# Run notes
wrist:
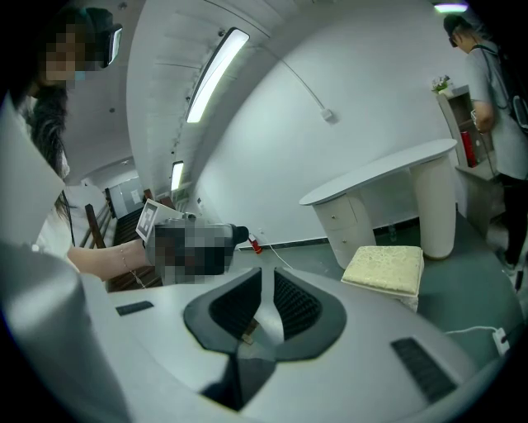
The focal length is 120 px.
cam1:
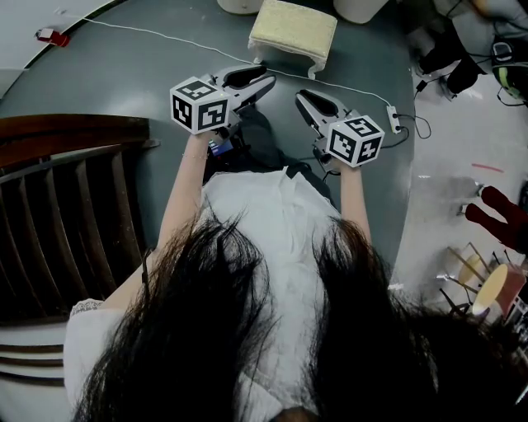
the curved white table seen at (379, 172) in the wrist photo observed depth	53 cm
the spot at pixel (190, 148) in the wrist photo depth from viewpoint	203 cm
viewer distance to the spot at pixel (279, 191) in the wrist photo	156 cm
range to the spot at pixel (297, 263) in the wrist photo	139 cm
